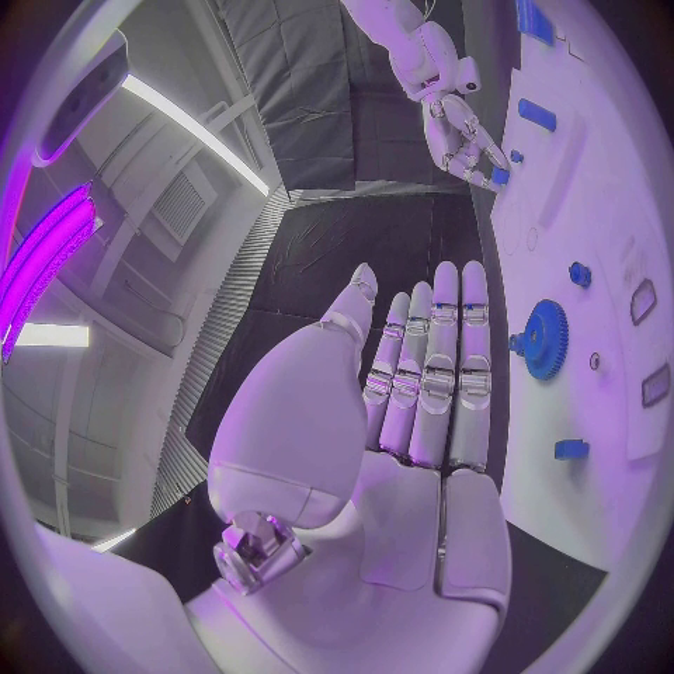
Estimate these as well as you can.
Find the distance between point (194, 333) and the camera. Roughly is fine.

1.32 meters

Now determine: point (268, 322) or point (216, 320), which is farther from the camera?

Point (216, 320)

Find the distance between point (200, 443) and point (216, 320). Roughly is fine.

0.75 meters

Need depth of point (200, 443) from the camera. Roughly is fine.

0.80 meters

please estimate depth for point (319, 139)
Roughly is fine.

0.97 meters

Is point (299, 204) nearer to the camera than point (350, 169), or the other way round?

Point (350, 169)

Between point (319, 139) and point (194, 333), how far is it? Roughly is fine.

1.51 meters

